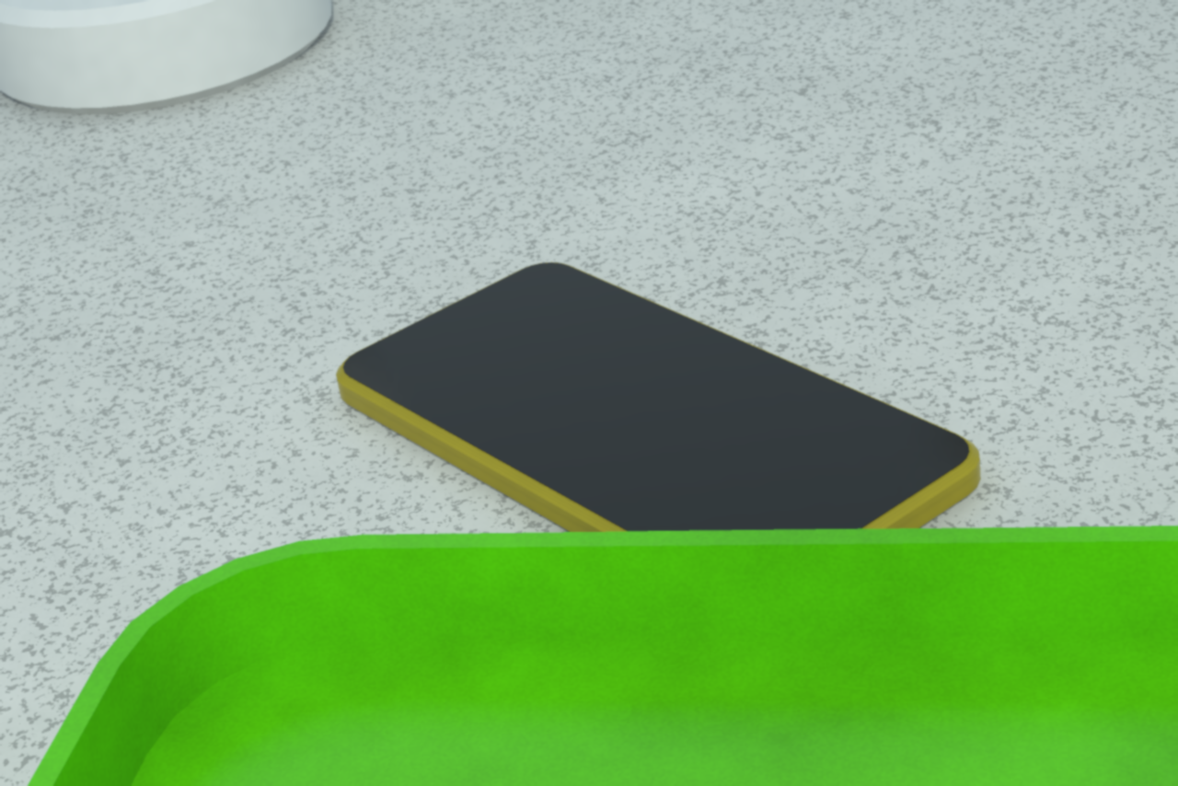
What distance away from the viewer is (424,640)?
0.41 m

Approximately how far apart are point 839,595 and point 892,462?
51 mm

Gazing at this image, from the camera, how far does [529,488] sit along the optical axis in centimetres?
44.6

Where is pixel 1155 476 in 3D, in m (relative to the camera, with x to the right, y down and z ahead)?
(0.115, 0.017, 0.432)

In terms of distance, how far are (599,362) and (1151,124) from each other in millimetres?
184

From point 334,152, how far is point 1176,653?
0.33 metres

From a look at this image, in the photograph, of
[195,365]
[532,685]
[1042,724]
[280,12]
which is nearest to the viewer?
[1042,724]

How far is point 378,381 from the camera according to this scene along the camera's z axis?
19.29 inches

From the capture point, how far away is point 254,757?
1.273ft

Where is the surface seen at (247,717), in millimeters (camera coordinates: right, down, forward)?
(-64, 61, 398)

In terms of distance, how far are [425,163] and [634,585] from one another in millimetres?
244

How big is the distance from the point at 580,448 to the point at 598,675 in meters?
0.07

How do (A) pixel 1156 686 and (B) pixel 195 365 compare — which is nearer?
(A) pixel 1156 686

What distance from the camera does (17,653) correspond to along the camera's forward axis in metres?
0.43

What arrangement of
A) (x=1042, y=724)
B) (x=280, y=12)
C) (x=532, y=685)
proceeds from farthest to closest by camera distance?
(x=280, y=12) > (x=532, y=685) > (x=1042, y=724)

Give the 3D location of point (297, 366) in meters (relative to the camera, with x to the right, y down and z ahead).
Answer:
(-0.071, -0.006, 0.518)

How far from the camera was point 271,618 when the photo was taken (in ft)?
1.34

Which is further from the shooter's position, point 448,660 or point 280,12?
point 280,12

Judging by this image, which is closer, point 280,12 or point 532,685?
point 532,685

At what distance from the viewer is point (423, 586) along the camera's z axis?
406mm

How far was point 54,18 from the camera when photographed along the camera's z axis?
661 mm

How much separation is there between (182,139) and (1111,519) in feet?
1.11

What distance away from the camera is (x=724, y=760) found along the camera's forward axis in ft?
1.22
